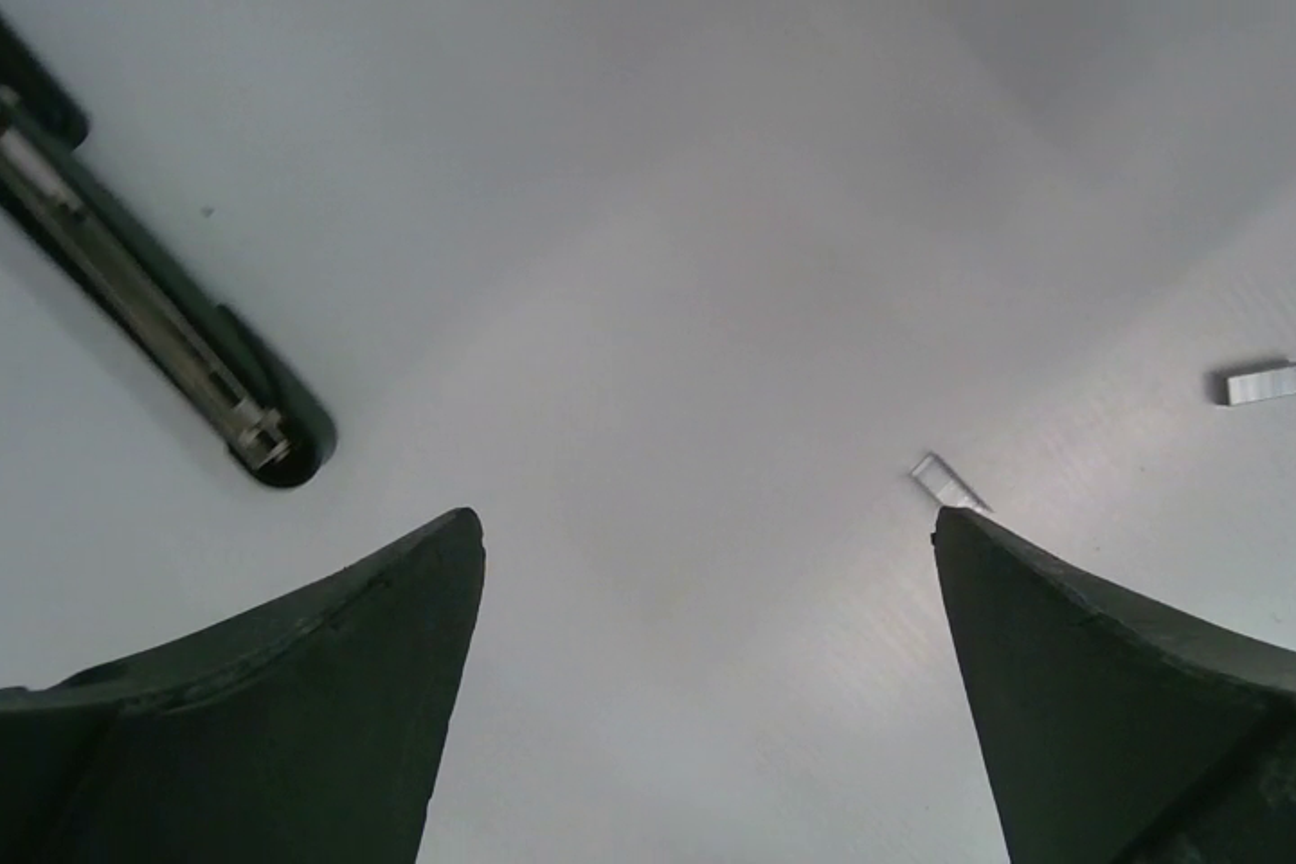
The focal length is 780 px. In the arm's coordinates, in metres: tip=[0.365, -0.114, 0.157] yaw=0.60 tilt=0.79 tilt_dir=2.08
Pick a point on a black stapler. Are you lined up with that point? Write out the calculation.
Black stapler: at (15, 116)
Where the gripper would land if lowered vertically: (676, 447)
Gap right in the picture ≈ -0.204 m
Gap up in the picture ≈ 0.109 m
Picture right, in the arm's axes = (cos(yaw), sin(yaw)) = (cos(0.60), sin(0.60)) = (0.825, 0.565)
Picture up, in the arm's axes = (-sin(yaw), cos(yaw)) = (-0.565, 0.825)
Move = gap right × picture right + gap up × picture up = -0.204 × (0.825, 0.565) + 0.109 × (-0.565, 0.825) = (-0.230, -0.025) m
New position = tip + move = (0.365, -0.114) + (-0.230, -0.025) = (0.135, -0.139) m
Length of the move = √((-0.230)² + (-0.025)²) = 0.231 m
Lined up (within 0.02 m)? 0.231 ≥ 0.02, so no
